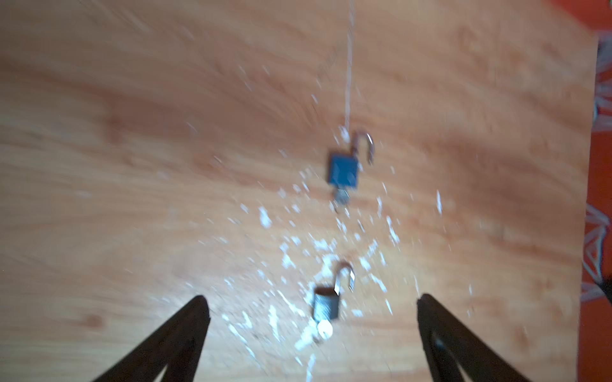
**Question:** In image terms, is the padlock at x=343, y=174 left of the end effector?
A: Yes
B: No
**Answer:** B

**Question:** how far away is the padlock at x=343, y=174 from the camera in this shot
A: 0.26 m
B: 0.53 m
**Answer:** A

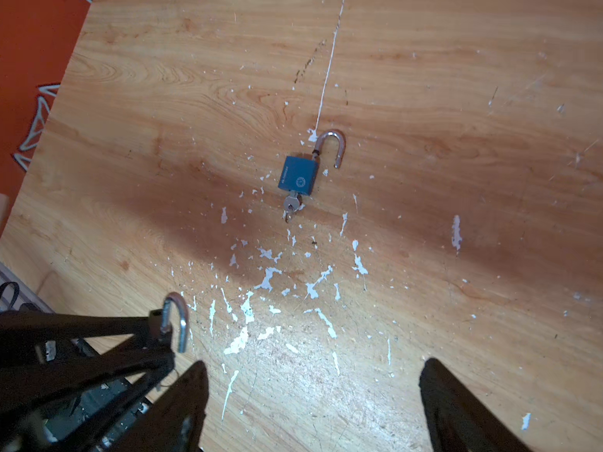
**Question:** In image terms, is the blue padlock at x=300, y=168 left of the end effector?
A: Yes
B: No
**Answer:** A

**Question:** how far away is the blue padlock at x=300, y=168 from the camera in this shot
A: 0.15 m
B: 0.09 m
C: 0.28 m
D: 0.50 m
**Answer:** C

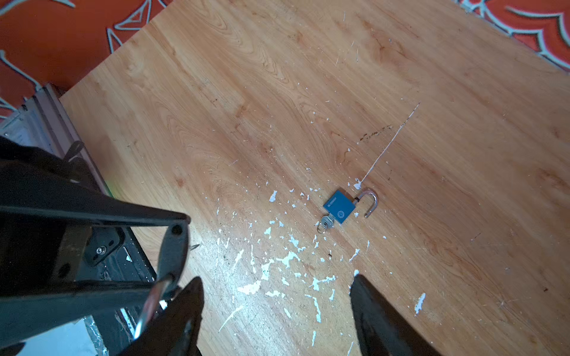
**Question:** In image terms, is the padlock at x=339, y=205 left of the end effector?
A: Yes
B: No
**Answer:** B

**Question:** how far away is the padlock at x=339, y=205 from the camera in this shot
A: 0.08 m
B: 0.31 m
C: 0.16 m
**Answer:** B

